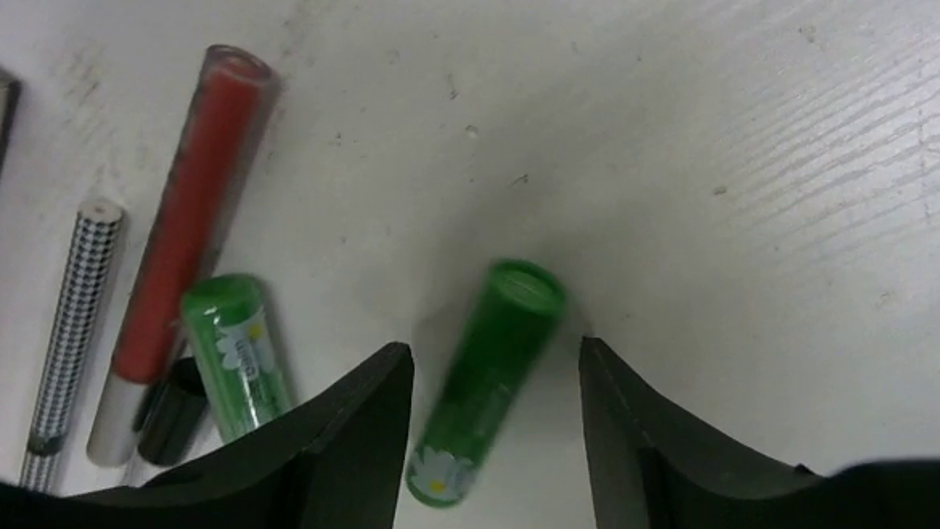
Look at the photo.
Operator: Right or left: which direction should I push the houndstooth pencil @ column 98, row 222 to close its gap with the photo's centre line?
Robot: right
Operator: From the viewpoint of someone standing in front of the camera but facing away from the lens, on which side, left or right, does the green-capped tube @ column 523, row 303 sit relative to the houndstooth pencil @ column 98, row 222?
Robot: right
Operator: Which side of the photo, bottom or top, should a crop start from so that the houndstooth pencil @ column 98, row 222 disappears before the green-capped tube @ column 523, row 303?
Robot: top
